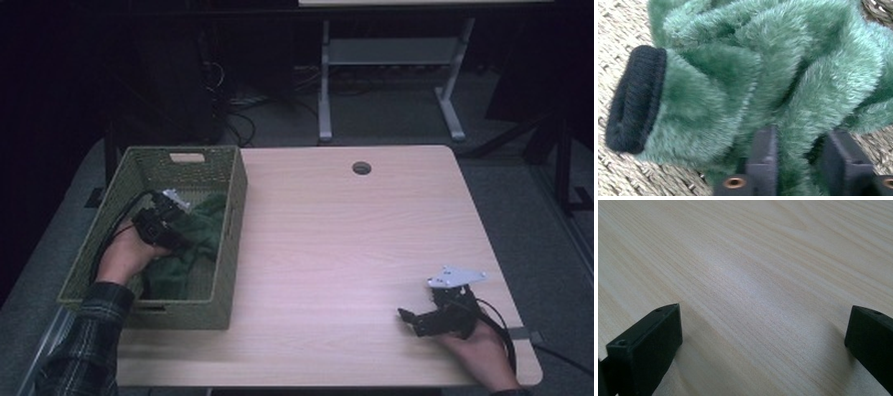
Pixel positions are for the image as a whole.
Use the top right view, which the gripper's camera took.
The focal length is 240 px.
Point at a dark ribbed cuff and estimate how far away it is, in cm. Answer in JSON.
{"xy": [635, 99], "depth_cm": 8.9}
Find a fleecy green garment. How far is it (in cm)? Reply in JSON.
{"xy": [787, 81], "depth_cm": 9.8}
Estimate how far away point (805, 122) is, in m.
0.094
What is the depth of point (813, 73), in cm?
9.4
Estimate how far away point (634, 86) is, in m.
0.089
